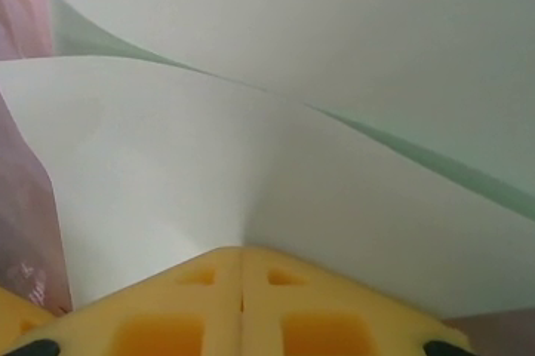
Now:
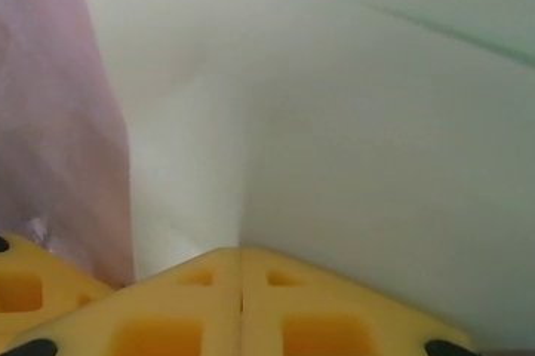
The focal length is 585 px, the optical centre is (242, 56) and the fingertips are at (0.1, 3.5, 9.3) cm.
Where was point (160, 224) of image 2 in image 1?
[87, 255]
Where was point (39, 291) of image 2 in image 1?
out of view
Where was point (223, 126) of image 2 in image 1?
[125, 173]
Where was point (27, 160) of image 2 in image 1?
out of view
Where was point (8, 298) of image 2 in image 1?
out of view
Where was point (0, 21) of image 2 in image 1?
out of view
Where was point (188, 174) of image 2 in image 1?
[105, 213]
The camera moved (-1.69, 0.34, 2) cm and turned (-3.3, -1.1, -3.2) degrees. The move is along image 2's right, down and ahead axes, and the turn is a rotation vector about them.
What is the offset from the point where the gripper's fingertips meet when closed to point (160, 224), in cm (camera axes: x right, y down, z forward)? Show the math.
In image 1: (87, 255)
Lens distortion: small
Corrected for the turn = (87, 255) rotated by (3.3, 1.1, 3.2) degrees = (92, 209)
Shift in x = 92 − 160 = -68 px
Pixels from centre = 92 − 242 = -150 px
Depth = (focal length × move right − pixels from centre × move ahead) / shift = (585 × (-1.69) − (-150) × 2) / (-68) = (-988.65 − (-300)) / (-68) = -688.65 / (-68) = 10.1 cm
Right of the camera = (x − centre x) × depth / focal length = (160 − 242) × 10.1 / 585 = -1.4 cm
Down from the camera = (y − centre y) × depth / focal length = (224 − 56) × 10.1 / 585 = 2.9 cm
Offset = (right, down, depth) − fingertips = (-1.4, 2.9, 10.1) − (0.1, 3.5, 9.3) = (-1.5, -0.6, 0.8) cm
Would the fingertips close on that exact spot? maybe
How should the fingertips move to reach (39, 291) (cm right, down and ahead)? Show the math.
In image 1: out of view, so can't triangulate
Depth ≈ 10.1 cm
Right of the camera = (x − centre x) × depth / focal length = (39 − 242) × 10.1 / 585 = -3.5 cm
Down from the camera = (y − centre y) × depth / focal length = (291 − 56) × 10.1 / 585 = 4.1 cm
Offset = (right, down, depth) − fingertips = (-3.5, 4.1, 10.1) − (0.1, 3.5, 9.3) = (-3.6, 0.6, 0.8) cm
Would the fingertips close on that exact spot? maybe
